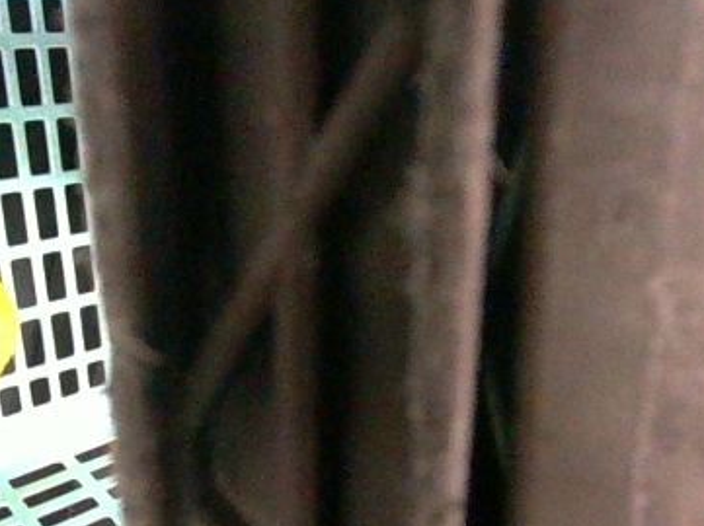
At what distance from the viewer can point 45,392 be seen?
1.037ft

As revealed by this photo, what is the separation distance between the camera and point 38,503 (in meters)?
0.300

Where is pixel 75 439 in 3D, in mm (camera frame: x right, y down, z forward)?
(-120, 76, 325)

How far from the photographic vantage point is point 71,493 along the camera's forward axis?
0.982ft

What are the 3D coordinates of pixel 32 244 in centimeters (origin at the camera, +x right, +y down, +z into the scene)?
(-12.6, -0.7, 30.2)

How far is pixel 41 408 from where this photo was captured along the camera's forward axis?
1.029ft

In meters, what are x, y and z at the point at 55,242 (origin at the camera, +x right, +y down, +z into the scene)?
(-0.119, -0.008, 0.309)

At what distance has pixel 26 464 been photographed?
1.028 ft

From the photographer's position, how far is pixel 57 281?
312 mm

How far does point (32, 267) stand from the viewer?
30.4 centimetres

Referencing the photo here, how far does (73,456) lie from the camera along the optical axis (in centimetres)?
32.8

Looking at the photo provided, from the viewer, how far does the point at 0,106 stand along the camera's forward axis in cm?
28.7
